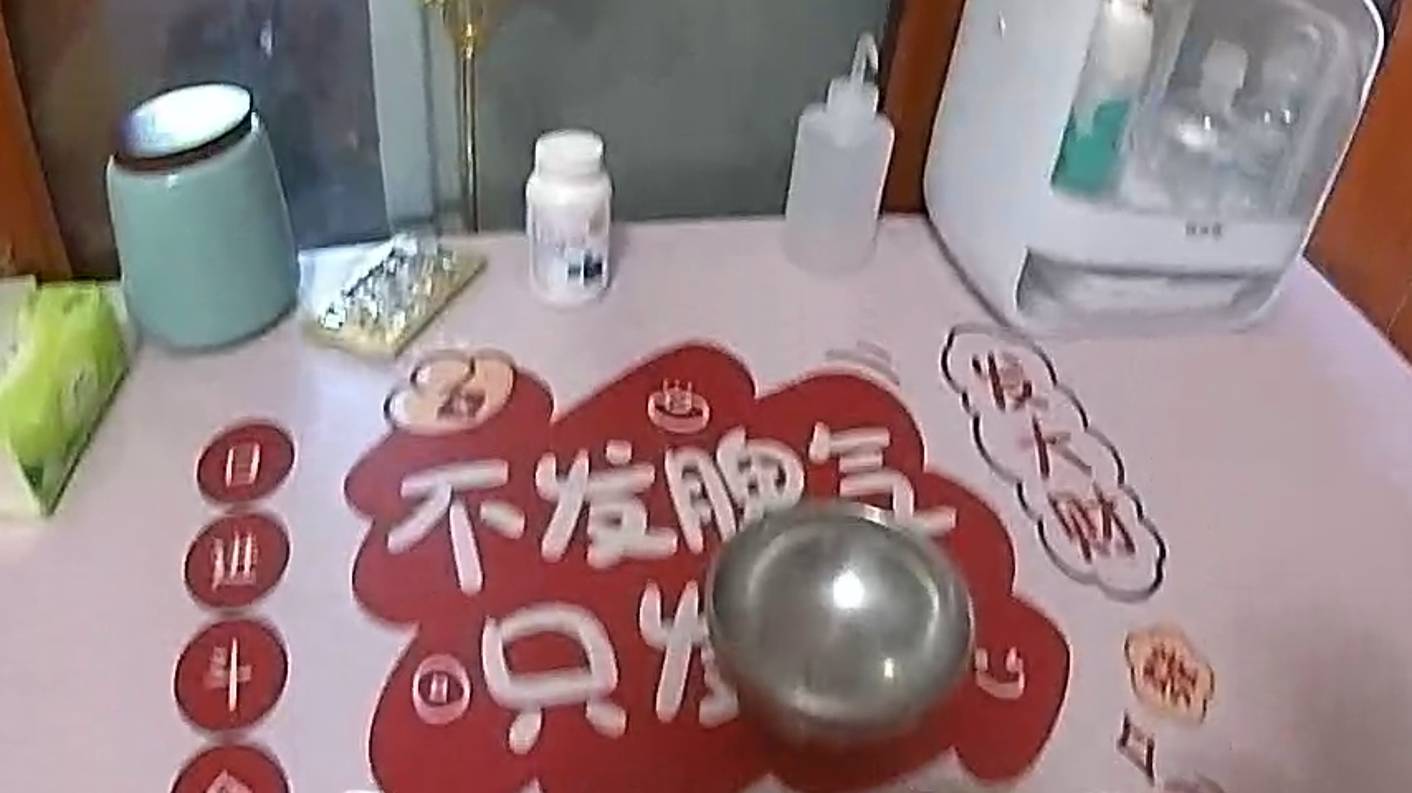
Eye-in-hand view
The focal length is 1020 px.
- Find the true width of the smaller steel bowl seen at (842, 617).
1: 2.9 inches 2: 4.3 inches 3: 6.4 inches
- 2
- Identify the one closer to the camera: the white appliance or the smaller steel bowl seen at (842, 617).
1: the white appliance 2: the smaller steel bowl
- 2
